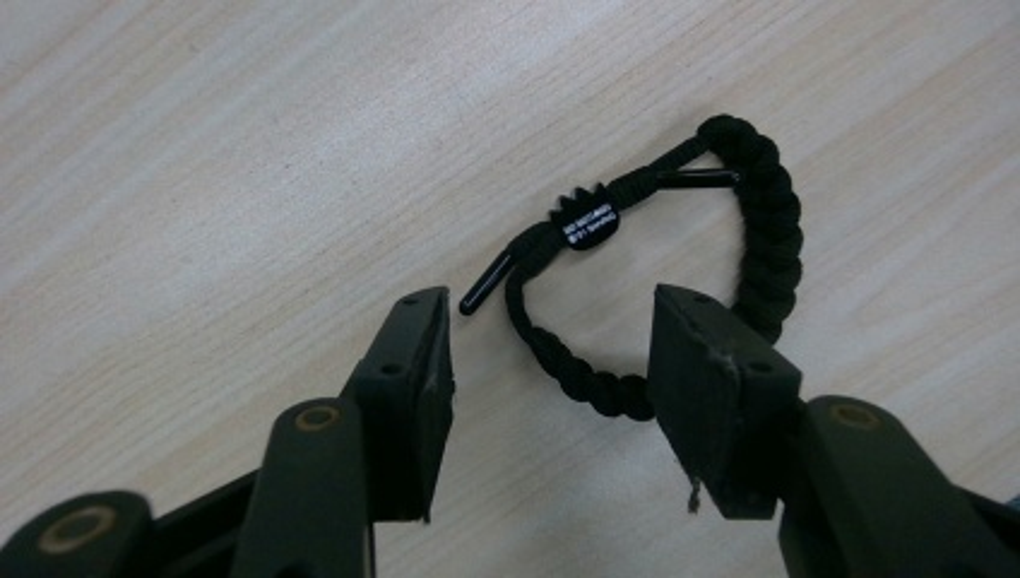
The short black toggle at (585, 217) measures 1.3 centimeters across.
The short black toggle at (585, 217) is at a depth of 12.5 centimeters.
